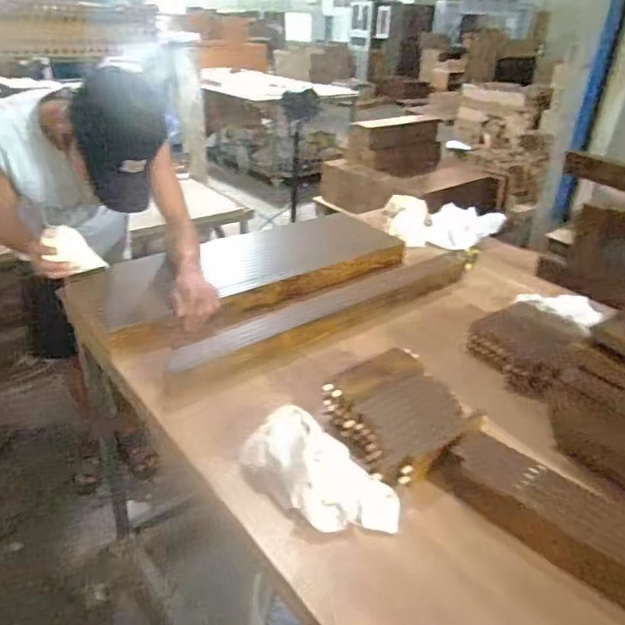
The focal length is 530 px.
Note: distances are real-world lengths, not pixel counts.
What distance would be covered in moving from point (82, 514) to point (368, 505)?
130.2 cm

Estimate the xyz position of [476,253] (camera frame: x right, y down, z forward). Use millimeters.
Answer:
(487, -177, 1565)

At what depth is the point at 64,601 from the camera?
1498 mm

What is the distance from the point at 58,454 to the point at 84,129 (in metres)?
1.354

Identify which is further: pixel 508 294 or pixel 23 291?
pixel 23 291

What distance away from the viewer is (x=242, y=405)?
3.204 feet

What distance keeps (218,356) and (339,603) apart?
0.530 meters

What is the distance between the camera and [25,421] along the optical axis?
205.8 centimetres

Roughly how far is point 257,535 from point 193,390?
1.081 feet

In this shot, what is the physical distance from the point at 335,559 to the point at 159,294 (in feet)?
2.250

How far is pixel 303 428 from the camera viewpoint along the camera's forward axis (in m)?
0.809

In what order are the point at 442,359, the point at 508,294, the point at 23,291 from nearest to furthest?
the point at 442,359 < the point at 508,294 < the point at 23,291

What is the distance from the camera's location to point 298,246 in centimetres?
227.1

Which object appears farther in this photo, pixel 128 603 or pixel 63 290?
pixel 128 603

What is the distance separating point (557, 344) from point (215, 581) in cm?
124.4

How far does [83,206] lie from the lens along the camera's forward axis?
1.278 meters

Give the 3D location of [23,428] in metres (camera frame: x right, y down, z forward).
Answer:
(-1.127, 0.453, 2.056)

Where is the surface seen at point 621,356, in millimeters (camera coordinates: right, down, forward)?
(471, 68, 802)

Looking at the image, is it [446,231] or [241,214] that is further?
[241,214]

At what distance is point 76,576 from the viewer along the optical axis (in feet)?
5.115

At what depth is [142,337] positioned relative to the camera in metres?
1.046

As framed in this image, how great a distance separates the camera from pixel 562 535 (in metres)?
0.682

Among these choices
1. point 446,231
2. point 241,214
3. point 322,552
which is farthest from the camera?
point 241,214
